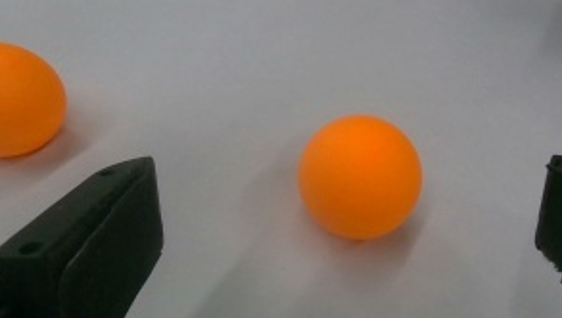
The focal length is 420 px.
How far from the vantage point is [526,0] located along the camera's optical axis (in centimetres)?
27.7

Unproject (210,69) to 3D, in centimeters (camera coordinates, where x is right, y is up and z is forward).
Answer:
(-3.4, 4.3, 20.3)

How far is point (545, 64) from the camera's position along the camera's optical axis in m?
0.226

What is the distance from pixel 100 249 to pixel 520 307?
0.127m

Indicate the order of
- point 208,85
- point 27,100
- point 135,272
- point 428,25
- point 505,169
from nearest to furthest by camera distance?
point 135,272
point 27,100
point 505,169
point 208,85
point 428,25

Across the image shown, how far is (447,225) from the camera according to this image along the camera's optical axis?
0.150m

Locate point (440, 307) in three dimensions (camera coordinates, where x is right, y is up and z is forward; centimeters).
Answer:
(5.1, -4.7, 13.0)

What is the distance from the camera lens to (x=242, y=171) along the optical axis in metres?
0.162

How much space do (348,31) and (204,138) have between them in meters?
0.113

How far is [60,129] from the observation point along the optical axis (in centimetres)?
17.1

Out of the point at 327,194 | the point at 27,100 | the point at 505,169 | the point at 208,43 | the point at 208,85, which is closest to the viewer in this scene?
the point at 327,194

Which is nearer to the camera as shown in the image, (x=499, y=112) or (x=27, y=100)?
(x=27, y=100)

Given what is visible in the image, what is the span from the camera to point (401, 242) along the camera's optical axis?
14.5 cm

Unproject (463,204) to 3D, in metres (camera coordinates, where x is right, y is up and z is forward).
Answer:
(0.071, -0.017, 0.157)

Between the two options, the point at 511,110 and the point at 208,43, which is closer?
the point at 511,110

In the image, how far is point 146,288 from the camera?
13.0 cm

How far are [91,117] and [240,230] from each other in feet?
0.273

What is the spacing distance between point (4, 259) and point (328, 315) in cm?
9.3

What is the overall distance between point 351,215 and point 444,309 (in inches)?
1.73

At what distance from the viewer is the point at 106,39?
213 mm

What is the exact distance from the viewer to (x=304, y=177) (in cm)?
12.9

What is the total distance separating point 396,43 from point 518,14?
0.341ft

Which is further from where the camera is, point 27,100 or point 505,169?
point 505,169
